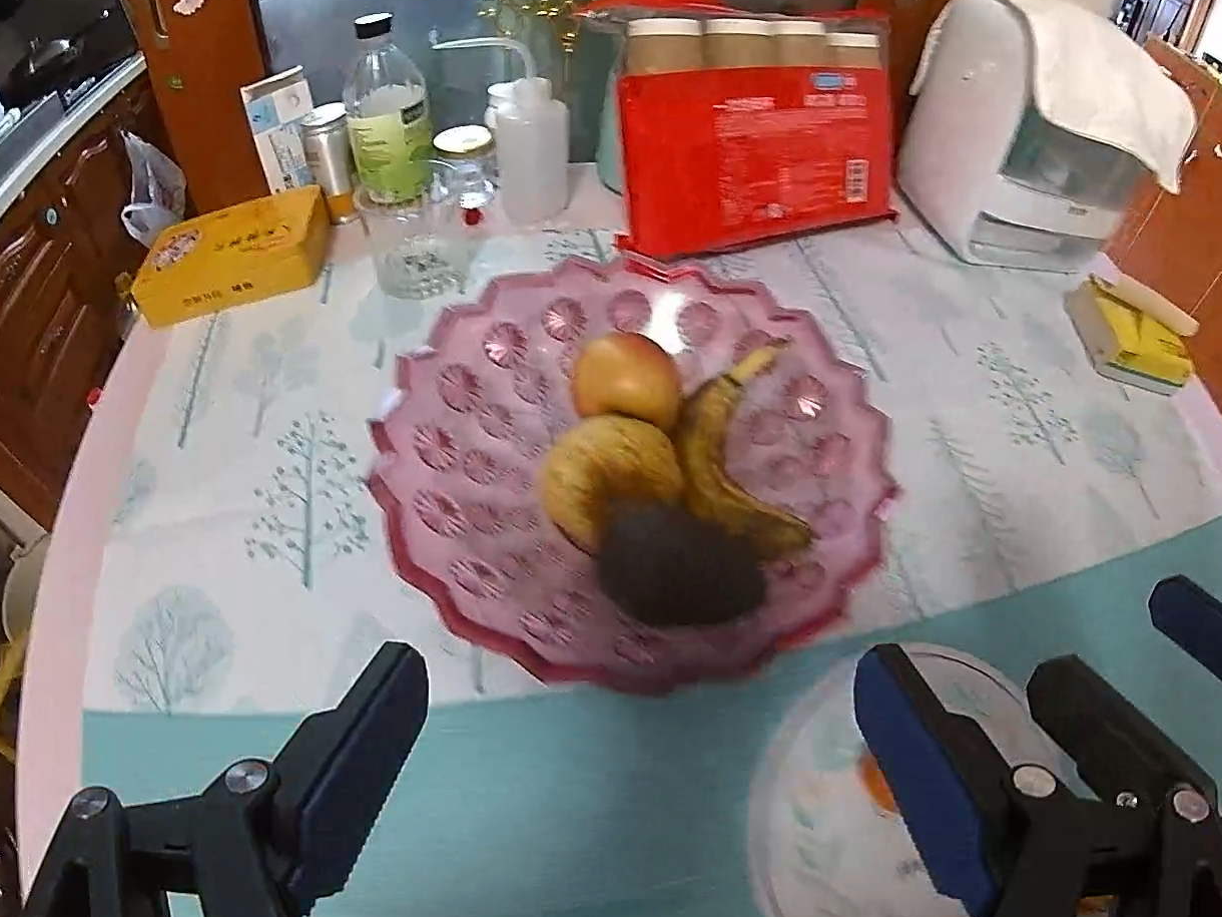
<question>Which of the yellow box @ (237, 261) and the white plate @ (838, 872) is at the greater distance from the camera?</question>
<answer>I think the yellow box.</answer>
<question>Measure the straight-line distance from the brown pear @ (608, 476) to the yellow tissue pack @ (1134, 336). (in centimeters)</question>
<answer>That's roughly 54.1 cm.</answer>
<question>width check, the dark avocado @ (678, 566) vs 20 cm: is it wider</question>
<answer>no</answer>
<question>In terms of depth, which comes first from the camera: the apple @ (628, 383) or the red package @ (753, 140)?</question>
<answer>The apple is closer to the camera.</answer>
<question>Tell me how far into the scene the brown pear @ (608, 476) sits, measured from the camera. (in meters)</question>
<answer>Looks like 0.303 m.</answer>
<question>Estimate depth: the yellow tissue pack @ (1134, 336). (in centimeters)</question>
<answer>About 44.1 cm from the camera.</answer>
